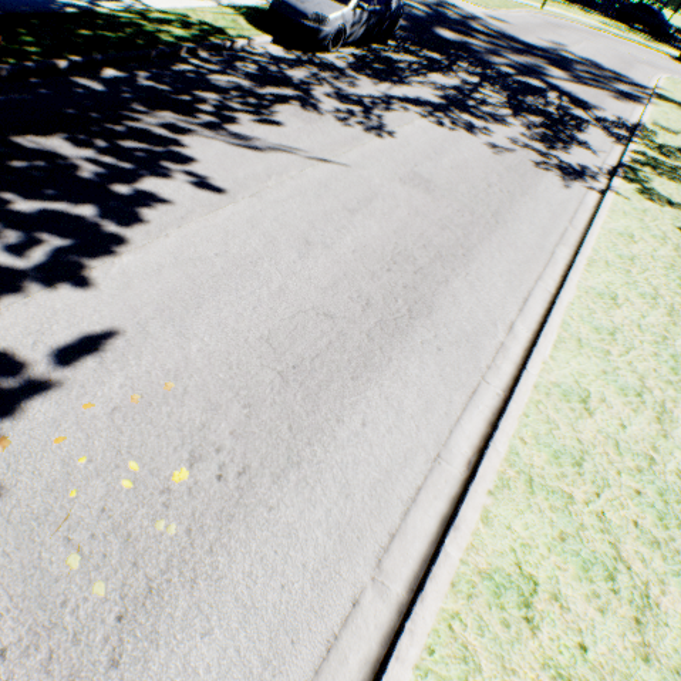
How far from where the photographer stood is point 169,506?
3.53m

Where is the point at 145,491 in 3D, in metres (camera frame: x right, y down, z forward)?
(-1.54, 1.17, 3.53)

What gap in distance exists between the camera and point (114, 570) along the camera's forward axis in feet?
10.3

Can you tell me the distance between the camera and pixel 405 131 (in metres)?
9.83

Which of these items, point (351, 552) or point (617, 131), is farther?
point (617, 131)

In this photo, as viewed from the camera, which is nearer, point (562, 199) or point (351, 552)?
point (351, 552)

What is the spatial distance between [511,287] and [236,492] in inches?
203

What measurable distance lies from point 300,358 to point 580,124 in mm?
14012

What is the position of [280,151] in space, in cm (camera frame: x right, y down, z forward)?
(-106, -329, 762)

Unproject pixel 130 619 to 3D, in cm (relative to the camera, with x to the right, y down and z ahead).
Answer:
(-140, 183, 303)

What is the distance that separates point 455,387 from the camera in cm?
536

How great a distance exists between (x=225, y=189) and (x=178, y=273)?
1966 mm

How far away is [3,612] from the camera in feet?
9.23

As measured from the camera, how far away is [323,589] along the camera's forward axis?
3.56 meters

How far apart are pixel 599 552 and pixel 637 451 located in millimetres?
1561

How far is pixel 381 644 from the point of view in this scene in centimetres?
348

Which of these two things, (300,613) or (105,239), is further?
(105,239)

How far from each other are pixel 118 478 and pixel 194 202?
3.88 meters

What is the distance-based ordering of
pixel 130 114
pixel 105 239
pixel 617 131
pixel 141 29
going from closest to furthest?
pixel 105 239 < pixel 130 114 < pixel 141 29 < pixel 617 131

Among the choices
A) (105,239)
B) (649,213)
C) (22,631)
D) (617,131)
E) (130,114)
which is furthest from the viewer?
(617,131)

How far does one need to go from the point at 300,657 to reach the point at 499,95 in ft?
49.7

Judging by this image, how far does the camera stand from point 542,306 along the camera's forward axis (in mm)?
7005

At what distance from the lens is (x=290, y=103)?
9.04 metres
